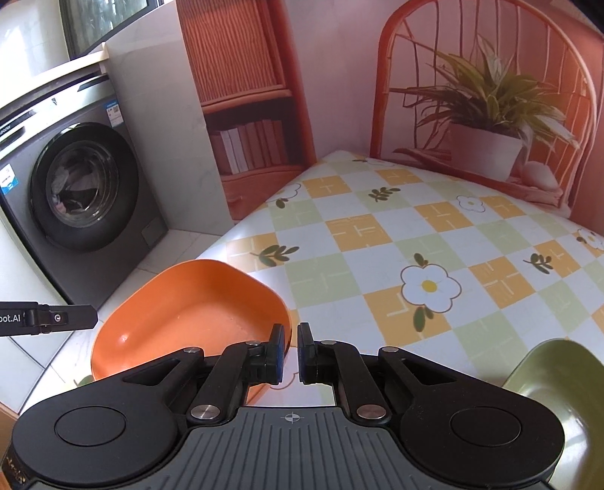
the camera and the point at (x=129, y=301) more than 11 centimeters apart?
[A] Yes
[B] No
A
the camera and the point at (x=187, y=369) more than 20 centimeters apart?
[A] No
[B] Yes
A
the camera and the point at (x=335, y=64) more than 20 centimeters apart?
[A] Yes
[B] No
A
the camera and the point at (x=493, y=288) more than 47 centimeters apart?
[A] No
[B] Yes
A
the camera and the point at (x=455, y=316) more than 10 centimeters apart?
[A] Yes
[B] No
A
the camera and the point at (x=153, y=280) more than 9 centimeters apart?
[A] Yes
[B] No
A
